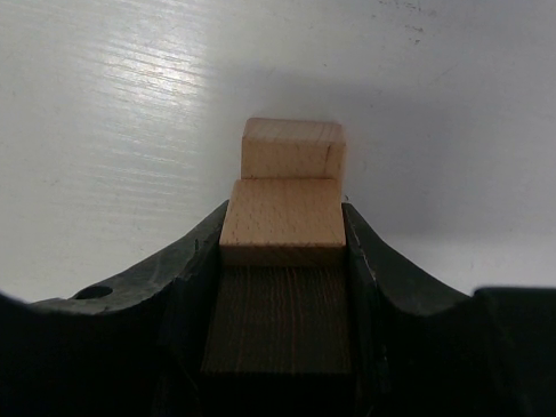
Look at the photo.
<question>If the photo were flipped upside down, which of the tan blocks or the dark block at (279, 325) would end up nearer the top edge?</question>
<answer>the dark block</answer>
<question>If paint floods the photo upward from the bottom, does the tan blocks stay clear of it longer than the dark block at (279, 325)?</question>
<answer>yes</answer>
